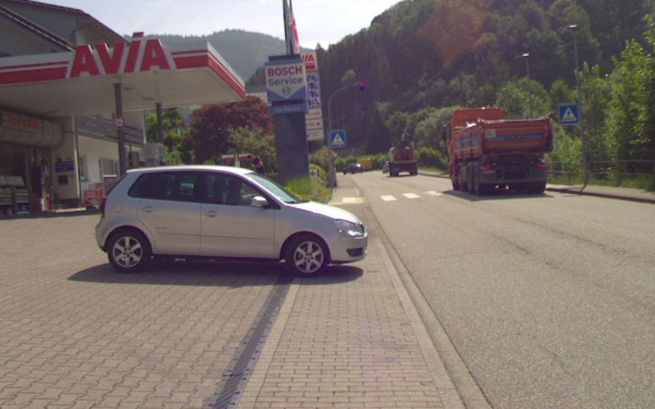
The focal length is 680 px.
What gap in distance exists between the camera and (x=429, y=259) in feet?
36.3

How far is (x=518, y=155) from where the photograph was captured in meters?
23.6

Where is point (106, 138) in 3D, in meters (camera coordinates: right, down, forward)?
(-11.84, -3.44, 36.71)

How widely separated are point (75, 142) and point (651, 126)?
22606 millimetres

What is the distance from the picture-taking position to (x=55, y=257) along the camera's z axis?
11.1 meters

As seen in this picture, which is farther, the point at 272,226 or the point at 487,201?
the point at 487,201

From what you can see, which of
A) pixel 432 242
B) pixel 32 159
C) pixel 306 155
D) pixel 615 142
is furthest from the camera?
pixel 32 159

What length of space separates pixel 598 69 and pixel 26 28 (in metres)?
24.4

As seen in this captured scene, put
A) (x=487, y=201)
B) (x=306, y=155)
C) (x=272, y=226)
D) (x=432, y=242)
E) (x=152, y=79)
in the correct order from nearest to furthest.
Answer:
(x=272, y=226), (x=432, y=242), (x=306, y=155), (x=152, y=79), (x=487, y=201)

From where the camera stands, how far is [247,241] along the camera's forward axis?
9.27m

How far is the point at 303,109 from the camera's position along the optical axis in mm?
19975

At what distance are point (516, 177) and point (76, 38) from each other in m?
20.2

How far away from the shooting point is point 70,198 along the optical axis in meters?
29.2

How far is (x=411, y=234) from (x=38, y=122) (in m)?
20.4

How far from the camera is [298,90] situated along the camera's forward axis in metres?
20.0

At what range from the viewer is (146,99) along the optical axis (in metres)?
25.8

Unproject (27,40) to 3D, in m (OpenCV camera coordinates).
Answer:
(-12.91, -6.89, 29.20)

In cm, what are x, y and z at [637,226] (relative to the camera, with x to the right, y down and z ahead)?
(560, 38, 1233)

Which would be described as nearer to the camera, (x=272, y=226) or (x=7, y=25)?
(x=272, y=226)

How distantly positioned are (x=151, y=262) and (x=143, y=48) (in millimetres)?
12718

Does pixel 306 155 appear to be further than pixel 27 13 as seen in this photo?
No

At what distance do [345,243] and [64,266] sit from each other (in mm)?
4201

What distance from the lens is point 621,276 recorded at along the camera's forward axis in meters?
7.90
